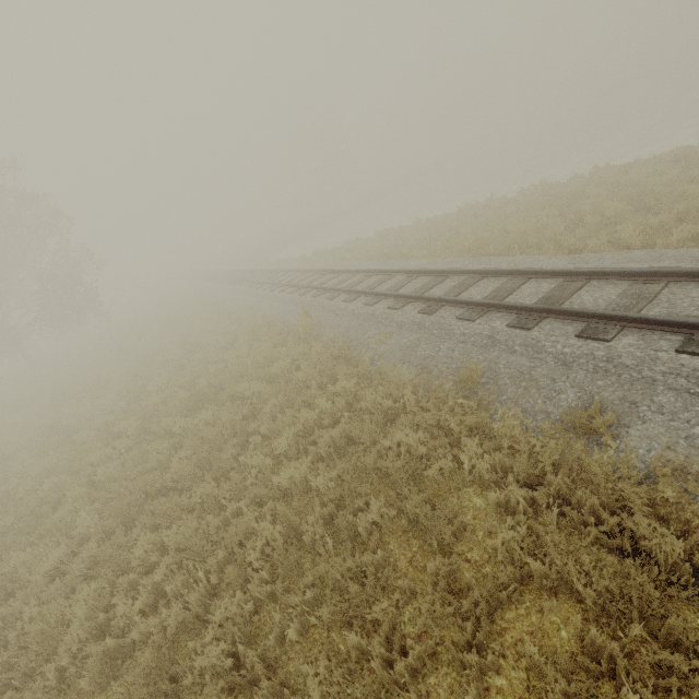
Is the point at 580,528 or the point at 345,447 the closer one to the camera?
the point at 580,528

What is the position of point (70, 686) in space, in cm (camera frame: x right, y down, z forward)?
(-352, 425, 441)

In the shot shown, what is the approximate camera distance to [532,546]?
3.41 meters

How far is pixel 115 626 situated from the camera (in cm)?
455

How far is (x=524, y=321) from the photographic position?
20.9ft

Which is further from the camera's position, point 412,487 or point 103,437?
point 103,437

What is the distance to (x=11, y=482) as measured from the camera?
32.7 feet

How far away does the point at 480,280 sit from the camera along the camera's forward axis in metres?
8.89

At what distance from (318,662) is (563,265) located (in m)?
8.45

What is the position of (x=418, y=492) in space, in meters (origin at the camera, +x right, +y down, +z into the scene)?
(0.99, 2.03, 4.98)

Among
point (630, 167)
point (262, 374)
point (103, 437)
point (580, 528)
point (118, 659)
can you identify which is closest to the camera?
point (580, 528)

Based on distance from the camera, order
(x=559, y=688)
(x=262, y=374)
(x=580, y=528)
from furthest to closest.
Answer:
(x=262, y=374) > (x=580, y=528) > (x=559, y=688)

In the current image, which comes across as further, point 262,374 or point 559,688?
point 262,374

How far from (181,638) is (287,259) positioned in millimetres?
24612

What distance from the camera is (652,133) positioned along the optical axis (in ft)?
72.6

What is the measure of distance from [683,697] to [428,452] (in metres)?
3.08

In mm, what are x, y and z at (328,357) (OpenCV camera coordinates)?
(-552, 212, 9055)

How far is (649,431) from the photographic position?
3.92 meters

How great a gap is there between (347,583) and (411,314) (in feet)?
20.2

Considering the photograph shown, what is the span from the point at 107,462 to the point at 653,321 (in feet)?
37.8

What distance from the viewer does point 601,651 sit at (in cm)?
288

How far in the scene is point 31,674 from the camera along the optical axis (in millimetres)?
4707
